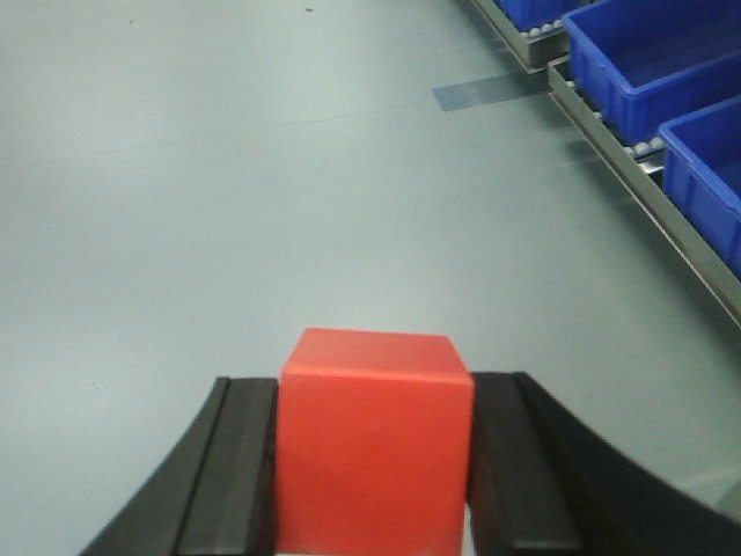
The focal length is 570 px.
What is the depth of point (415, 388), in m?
0.104
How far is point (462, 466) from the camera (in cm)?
10.9
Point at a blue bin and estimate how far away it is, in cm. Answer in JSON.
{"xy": [652, 60], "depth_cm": 152.4}
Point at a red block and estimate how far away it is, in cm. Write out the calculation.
Location: (376, 405)
Opposite edges: (277, 439), (468, 450)
Size in pixels = √((468 - 277)² + (450 - 439)²) = 191 px
Real size ≈ 3.6 cm
Distance from the camera = focal length · real size / size in pixels = 570 · 3.6 / 191 = 10.7 cm
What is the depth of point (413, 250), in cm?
146.1
